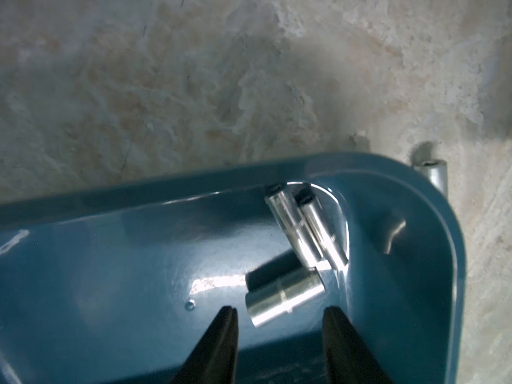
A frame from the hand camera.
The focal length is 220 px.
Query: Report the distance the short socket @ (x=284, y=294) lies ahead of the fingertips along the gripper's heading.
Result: 3 centimeters
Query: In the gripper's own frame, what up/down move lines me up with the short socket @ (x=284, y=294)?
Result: down 2 centimeters
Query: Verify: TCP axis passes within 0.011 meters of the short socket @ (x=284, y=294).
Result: nope
